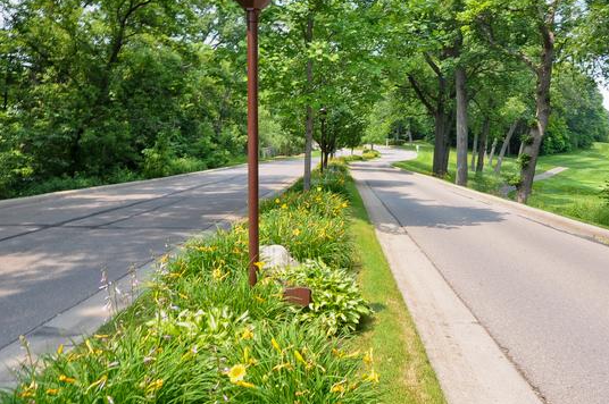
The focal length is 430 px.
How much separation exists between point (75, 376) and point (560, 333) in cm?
428

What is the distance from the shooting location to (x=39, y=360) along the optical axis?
4198 mm

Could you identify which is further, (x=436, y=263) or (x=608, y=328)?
(x=436, y=263)

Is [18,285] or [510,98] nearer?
[18,285]

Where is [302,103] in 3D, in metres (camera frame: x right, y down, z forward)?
(0.09, -2.29, 9.80)

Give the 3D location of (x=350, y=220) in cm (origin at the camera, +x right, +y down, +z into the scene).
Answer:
(116, 37, 964)

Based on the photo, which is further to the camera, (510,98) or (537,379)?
(510,98)

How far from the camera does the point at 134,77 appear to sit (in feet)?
66.6

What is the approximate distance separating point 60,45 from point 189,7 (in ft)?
16.1

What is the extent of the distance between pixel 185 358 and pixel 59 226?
25.5 ft

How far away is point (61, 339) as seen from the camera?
4.59 meters

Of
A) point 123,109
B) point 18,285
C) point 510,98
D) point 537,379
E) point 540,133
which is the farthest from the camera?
point 510,98

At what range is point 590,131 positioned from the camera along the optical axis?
224 feet

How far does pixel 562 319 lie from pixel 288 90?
790 cm

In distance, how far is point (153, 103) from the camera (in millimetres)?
21127

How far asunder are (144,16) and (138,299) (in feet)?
52.7

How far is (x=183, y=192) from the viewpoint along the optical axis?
1614 cm

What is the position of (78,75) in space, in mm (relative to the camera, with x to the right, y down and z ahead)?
(-8527, -5227, 18995)

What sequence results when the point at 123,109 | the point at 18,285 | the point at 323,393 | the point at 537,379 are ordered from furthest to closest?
the point at 123,109 → the point at 18,285 → the point at 537,379 → the point at 323,393

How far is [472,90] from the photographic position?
73.9 feet

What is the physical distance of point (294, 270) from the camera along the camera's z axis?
509cm

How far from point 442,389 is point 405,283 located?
2.62 meters

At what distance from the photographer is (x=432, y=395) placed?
3349 millimetres
